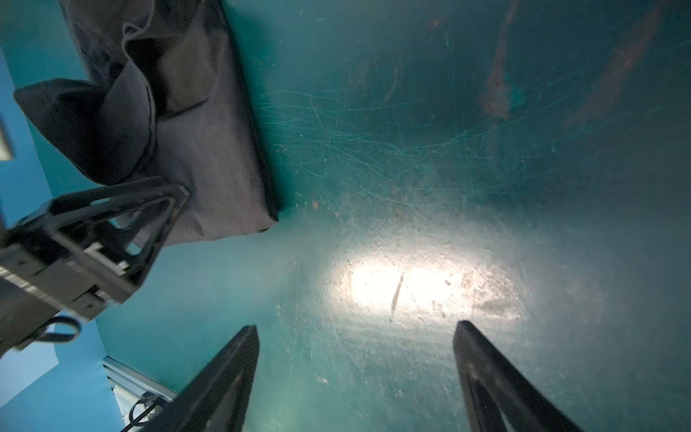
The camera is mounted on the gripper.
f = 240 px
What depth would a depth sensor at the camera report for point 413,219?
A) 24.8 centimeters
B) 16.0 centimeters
B
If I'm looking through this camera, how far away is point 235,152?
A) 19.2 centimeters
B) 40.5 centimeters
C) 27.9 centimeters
A
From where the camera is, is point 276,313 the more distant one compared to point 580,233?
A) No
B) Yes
B
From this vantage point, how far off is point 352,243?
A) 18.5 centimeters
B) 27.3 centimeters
A
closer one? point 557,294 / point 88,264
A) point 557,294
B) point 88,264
A
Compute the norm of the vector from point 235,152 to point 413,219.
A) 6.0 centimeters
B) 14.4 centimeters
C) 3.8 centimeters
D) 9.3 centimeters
B
